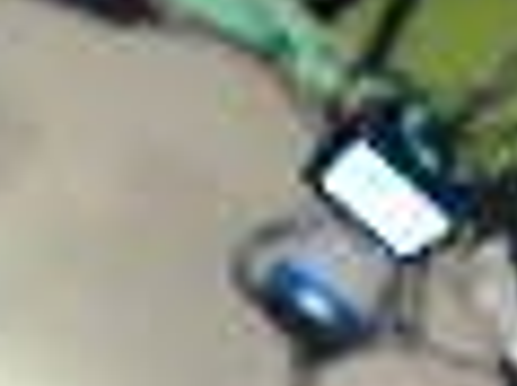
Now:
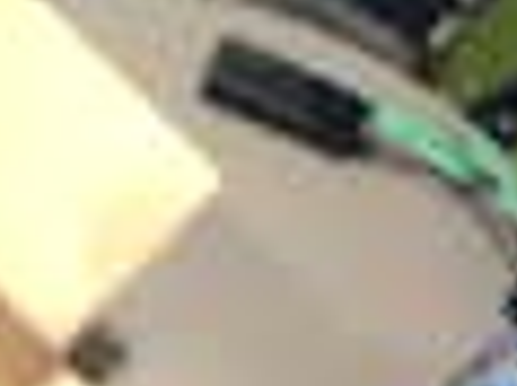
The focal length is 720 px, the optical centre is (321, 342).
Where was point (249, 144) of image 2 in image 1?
[36, 15]
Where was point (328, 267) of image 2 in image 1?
[108, 138]
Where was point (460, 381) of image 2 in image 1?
[250, 251]
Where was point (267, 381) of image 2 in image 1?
[38, 256]
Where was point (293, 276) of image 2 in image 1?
[69, 148]
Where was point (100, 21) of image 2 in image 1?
out of view
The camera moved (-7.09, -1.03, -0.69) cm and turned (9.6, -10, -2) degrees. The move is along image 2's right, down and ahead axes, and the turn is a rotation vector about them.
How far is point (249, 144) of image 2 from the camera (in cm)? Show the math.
Same point in image 1: (36, 15)
Lens distortion: too large to triangulate
Depth ≈ 59.4 cm
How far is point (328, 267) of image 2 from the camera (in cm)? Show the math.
Same point in image 1: (108, 138)
Lens distortion: too large to triangulate
Depth ≈ 58.0 cm
